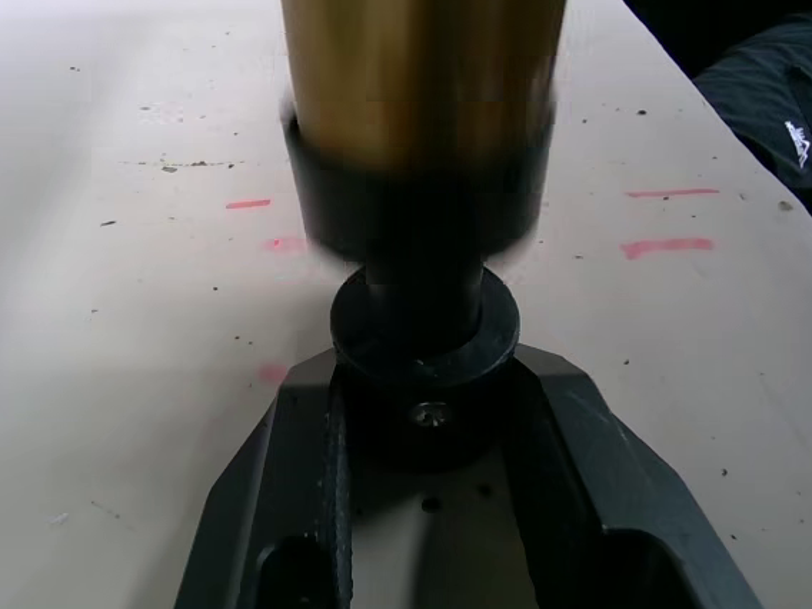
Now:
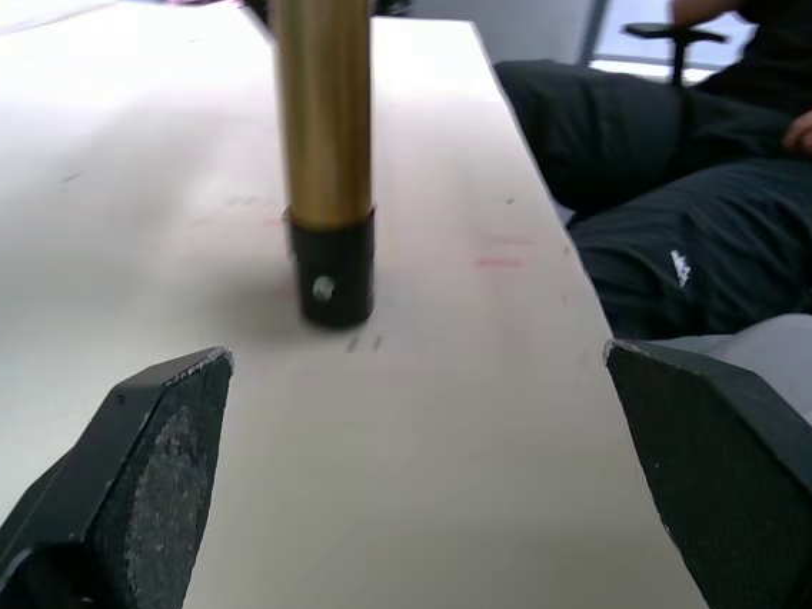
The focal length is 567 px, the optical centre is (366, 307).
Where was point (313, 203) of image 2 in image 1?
moved
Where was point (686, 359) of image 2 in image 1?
on the gripper
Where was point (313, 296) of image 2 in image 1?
moved
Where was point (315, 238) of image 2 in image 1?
moved
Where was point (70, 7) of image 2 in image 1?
out of view
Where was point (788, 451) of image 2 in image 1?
on the gripper
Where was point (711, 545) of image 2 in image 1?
on the gripper
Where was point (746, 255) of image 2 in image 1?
out of view
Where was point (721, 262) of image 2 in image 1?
out of view
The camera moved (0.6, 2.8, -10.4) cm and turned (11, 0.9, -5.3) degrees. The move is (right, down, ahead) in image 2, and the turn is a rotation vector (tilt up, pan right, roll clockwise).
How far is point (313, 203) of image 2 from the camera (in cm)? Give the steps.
Match in image 1: it moved, so can't triangulate
Estimated depth ≈ 17.5 cm
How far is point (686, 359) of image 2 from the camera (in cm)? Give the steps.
Match in image 1: it moves with the camera, so can't triangulate
Estimated depth ≈ 8.3 cm
